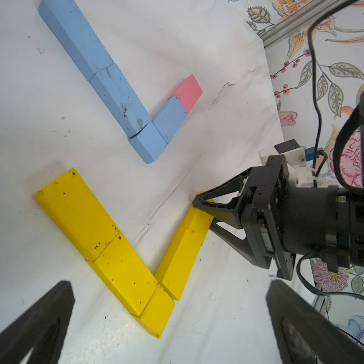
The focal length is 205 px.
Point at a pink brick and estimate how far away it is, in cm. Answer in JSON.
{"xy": [188, 90], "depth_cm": 27.3}
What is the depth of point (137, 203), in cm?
20.2
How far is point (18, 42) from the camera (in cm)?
15.3
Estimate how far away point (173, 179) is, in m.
0.24
